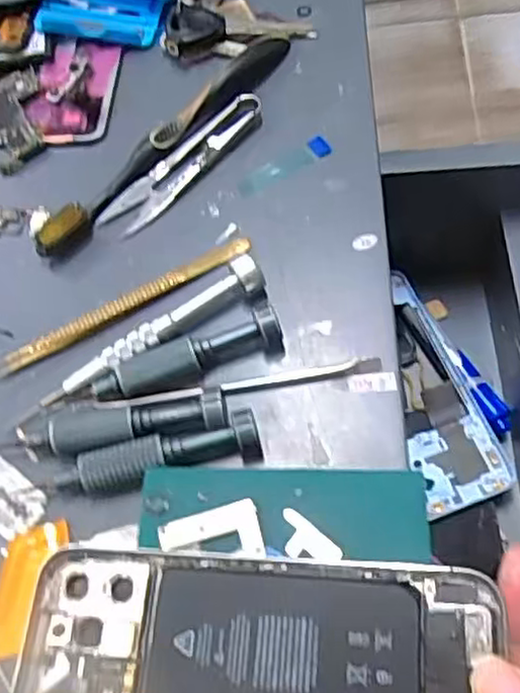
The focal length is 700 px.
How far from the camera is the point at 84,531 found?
0.936ft

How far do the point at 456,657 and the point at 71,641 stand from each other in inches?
5.13

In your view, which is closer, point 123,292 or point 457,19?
point 123,292

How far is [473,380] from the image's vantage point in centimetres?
45.1

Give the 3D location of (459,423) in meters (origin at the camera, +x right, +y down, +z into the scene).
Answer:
(0.124, 0.048, 0.439)

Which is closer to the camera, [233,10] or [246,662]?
[246,662]

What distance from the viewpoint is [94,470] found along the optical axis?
0.284m

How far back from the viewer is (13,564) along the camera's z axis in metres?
0.281

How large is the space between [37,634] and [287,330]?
0.156 meters

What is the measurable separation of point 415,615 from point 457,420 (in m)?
0.229

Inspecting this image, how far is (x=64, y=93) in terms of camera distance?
15.51 inches

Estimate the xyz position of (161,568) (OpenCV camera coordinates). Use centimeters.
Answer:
(-3.5, 7.8, 25.0)

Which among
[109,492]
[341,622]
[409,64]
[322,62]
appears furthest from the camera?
[409,64]

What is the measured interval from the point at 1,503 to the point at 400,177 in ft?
0.922

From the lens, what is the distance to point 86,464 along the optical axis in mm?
285

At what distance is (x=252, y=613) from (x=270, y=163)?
0.221 m

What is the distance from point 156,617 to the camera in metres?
0.243

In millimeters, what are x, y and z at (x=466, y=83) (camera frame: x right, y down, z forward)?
(396, -504, 1338)

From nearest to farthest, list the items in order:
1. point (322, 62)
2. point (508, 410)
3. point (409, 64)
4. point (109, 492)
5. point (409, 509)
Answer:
1. point (409, 509)
2. point (109, 492)
3. point (322, 62)
4. point (508, 410)
5. point (409, 64)

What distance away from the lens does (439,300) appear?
1.613ft

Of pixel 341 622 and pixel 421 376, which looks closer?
pixel 341 622

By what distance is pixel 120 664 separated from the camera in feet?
0.785

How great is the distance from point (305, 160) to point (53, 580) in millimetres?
231
